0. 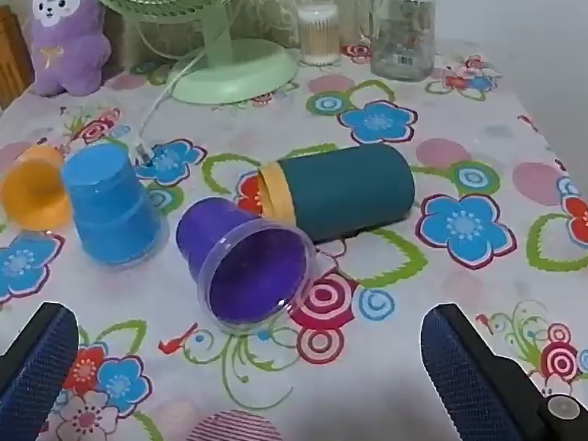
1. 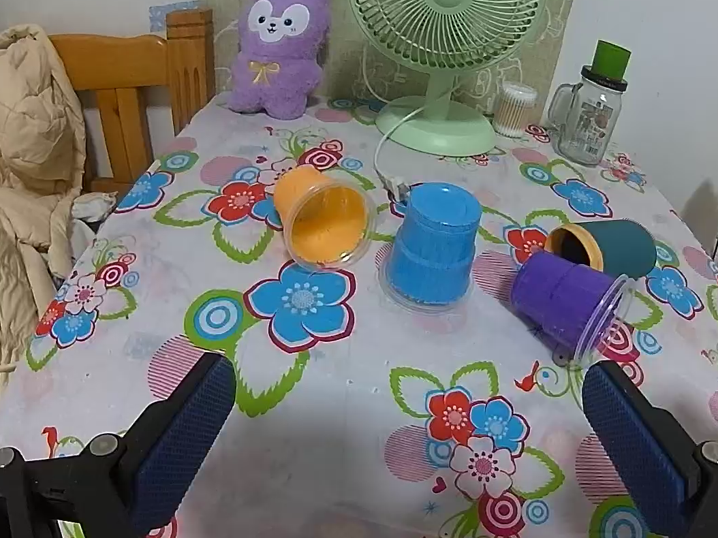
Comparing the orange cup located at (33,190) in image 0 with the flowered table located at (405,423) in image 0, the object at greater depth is the orange cup.
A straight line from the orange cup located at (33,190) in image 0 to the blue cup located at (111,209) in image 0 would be 148 mm long.
